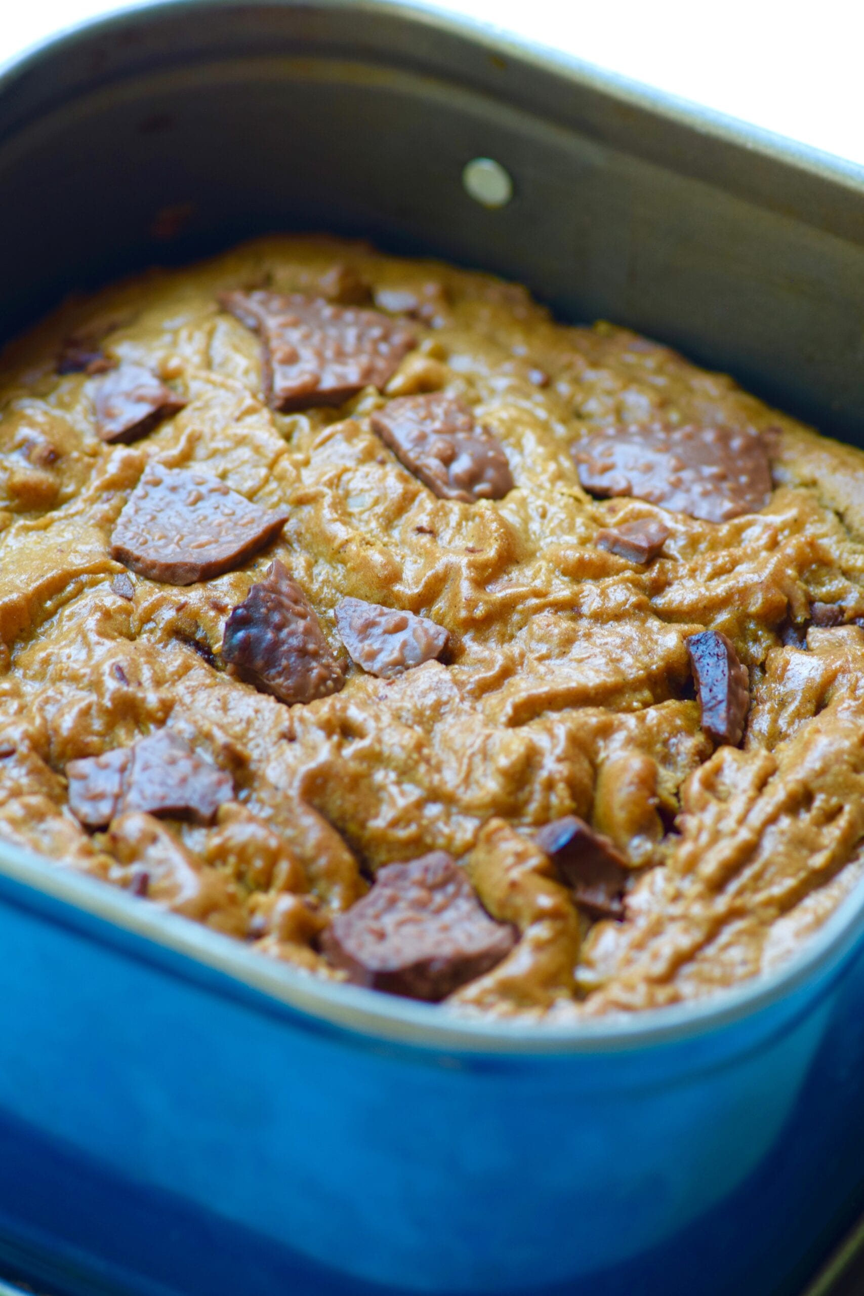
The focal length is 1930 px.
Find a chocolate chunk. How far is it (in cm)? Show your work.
Position in the image: (417, 931)
Edges: (321, 941), (508, 926)
Apparent size = sqrt((508 - 321)^2 + (941 - 926)^2) = 188 px
Real size ≈ 2.7 cm
Distance from the camera = focal length * real size / apparent size = 1930 * 2.7 / 188 = 27.7 cm
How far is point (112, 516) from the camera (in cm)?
34.3
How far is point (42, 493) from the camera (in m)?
0.345
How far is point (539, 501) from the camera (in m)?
0.346
